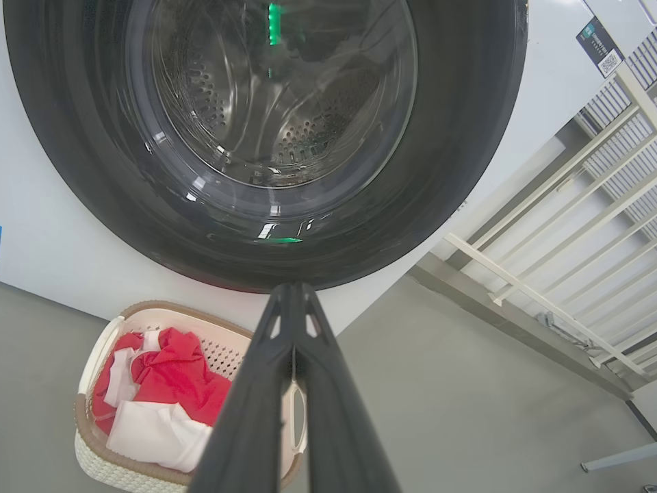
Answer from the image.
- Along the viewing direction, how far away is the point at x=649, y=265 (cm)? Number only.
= 178.9
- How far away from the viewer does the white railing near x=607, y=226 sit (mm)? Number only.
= 1658
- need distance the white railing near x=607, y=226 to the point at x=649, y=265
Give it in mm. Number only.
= 399
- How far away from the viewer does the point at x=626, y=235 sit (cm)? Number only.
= 167.7
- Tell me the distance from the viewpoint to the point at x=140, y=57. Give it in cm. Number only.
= 34.9
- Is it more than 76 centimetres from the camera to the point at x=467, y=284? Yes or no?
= yes
